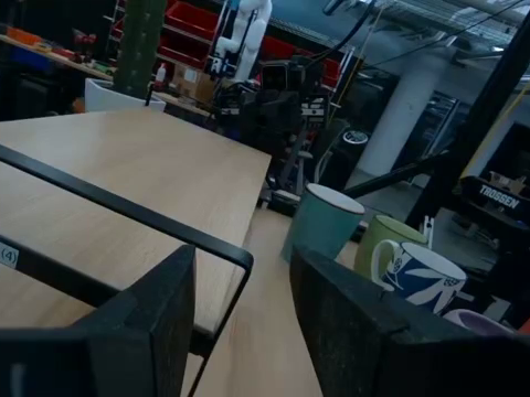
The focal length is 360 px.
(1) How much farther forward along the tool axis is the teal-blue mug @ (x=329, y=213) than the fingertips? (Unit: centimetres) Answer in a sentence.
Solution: That'd be 33.9 centimeters.
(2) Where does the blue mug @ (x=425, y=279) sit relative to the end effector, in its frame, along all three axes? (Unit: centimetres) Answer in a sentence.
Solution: 24.2 centimeters to the right, 17.8 centimeters down and 27.4 centimeters forward to get there.
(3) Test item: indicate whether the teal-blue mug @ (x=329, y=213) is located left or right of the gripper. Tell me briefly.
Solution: Easy: right.
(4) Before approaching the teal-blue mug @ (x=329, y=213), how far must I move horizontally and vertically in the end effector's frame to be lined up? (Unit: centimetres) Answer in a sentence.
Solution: To center the teal-blue mug @ (x=329, y=213) on the tool axis, the gripper moves 13.8 centimeters to the right and 11.9 centimeters down.
